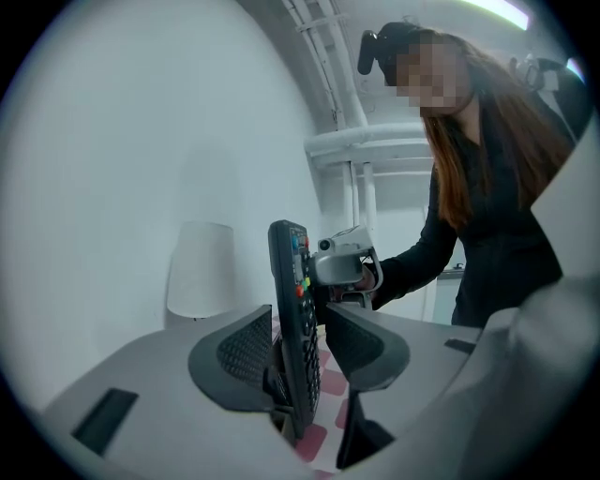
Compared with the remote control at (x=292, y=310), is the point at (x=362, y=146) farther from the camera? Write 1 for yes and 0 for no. 1
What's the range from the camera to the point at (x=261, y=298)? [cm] 59.2 centimeters
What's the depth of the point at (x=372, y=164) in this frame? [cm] 118.9 centimeters
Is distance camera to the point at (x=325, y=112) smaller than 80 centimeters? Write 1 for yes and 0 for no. 0
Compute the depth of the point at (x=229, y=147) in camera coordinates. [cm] 42.9 centimeters
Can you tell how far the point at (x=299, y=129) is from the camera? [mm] 994 millimeters
